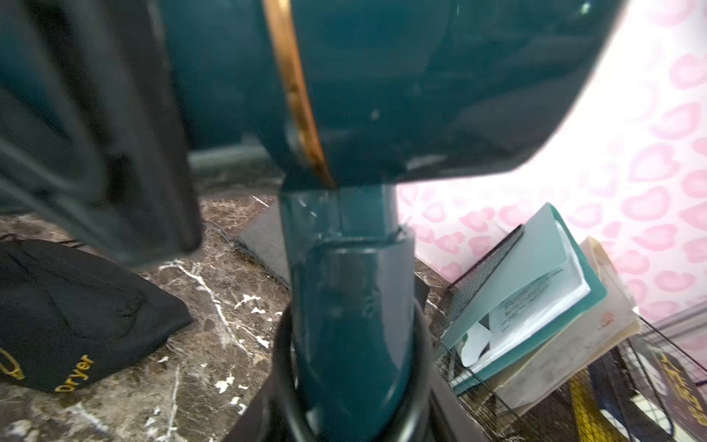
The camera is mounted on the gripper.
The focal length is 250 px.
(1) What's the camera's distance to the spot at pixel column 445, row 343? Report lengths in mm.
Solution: 447
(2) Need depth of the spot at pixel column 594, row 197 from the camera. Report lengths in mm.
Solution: 538
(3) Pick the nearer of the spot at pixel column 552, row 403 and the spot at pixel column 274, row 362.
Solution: spot at pixel column 274, row 362
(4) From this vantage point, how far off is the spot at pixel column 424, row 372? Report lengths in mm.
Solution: 67
